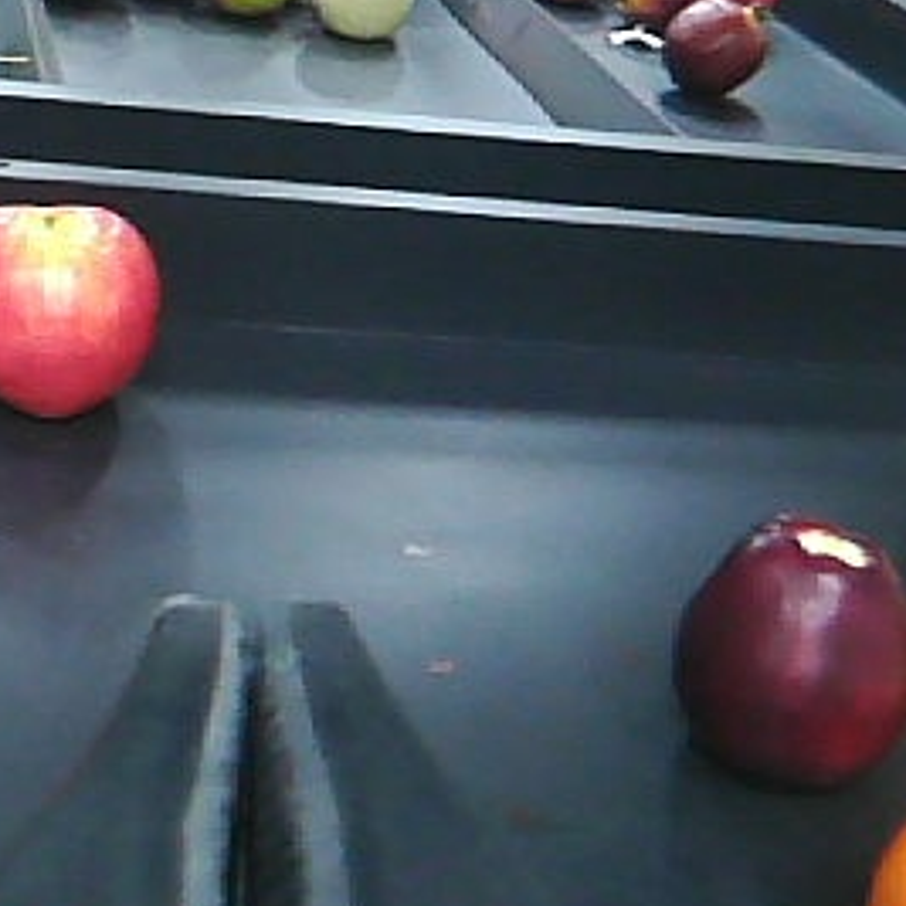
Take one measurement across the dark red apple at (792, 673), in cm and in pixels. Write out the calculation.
Physical size ≈ 8.4 cm
Opposite edges: (759, 774), (840, 529)
Size in the image = √((840 − 759)² + (774 − 529)²) = 258 px
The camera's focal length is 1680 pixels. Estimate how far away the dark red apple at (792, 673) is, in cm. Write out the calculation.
Distance = focal length × physical size / size in the image = 1680 × 8.4 / 258 = 54.7 cm
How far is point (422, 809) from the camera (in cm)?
8.8
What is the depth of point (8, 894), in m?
0.078
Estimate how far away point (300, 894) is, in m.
0.085
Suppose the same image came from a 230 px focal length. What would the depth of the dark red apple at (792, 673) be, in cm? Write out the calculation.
Distance = focal length × physical size / size in the image = 230 × 8.4 / 258 = 7.5 cm
